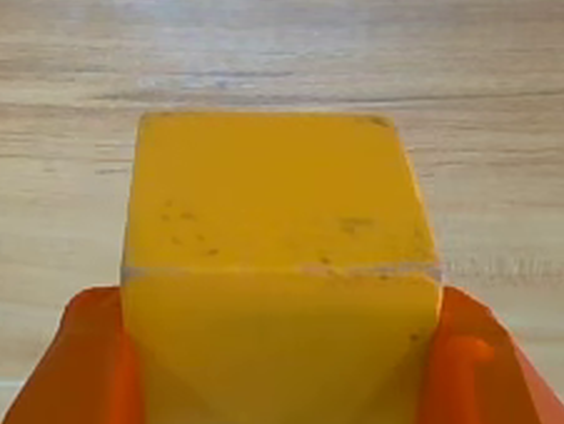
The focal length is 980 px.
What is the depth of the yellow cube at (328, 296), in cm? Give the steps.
Physical span ≈ 4.1 cm
Endpoints: (123, 296), (440, 296)
Span in the image = 440 - 123 = 317 px
Distance = focal length × physical span / span in the image = 980 × 4.1 / 317 = 12.7 cm
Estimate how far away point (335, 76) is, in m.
0.248
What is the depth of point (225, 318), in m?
0.127
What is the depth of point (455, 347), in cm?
12.4
